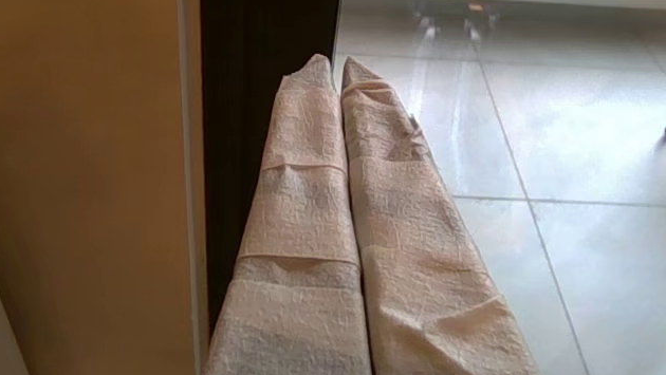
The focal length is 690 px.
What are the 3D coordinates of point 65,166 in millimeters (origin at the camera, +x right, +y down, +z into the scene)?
(-202, -15, 502)

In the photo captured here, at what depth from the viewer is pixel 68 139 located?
48.4cm

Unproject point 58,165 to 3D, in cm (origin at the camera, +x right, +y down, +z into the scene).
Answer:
(-20.7, -1.6, 50.1)

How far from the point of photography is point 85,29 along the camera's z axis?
1.384 feet

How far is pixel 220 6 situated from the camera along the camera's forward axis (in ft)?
1.652

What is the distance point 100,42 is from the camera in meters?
0.430

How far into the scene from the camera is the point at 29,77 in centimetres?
44.5

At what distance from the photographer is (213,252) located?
0.701m

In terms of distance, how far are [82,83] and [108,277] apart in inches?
8.17

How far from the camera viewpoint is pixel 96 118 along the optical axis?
47.2cm

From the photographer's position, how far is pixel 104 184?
1.692ft

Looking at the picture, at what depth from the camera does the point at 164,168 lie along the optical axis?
50.9 cm

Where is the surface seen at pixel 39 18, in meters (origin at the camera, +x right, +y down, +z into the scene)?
(-0.187, -0.107, 0.415)
